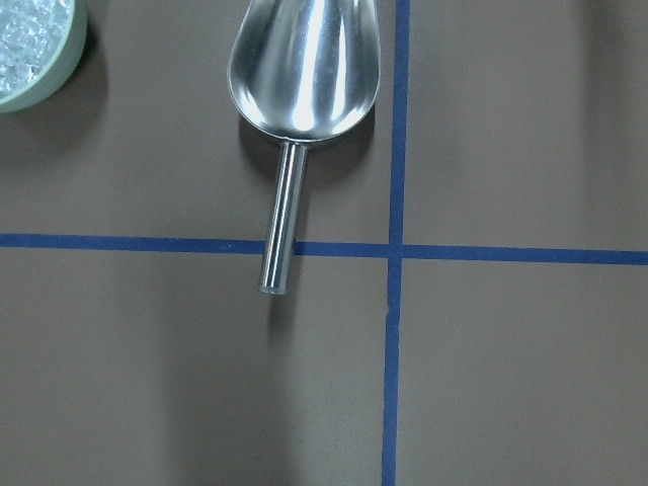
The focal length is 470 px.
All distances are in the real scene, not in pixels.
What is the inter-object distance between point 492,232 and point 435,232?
0.040 metres

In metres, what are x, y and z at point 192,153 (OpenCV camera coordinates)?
(-0.094, -0.063, 0.334)

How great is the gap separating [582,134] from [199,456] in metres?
0.354

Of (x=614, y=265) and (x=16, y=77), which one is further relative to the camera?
(x=614, y=265)

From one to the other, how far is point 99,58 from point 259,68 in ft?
0.404

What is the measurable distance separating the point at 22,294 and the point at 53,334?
37mm

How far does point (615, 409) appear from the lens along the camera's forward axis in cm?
32.8

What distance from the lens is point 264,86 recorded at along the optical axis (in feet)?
1.011

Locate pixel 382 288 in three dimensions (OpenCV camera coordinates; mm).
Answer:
(40, 33, 331)

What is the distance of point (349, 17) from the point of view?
1.016 ft

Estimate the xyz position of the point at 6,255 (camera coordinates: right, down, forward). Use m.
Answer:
(-0.229, 0.010, 0.335)

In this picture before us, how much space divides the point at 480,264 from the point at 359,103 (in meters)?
0.140

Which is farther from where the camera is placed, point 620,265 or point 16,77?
point 620,265

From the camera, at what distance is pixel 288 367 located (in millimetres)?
332

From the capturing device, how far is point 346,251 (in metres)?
0.332

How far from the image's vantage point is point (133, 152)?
1.099 feet

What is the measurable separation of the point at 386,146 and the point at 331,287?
107 millimetres

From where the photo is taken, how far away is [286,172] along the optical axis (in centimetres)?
28.8

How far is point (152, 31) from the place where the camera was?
0.336 meters

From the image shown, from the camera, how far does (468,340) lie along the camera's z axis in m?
0.330
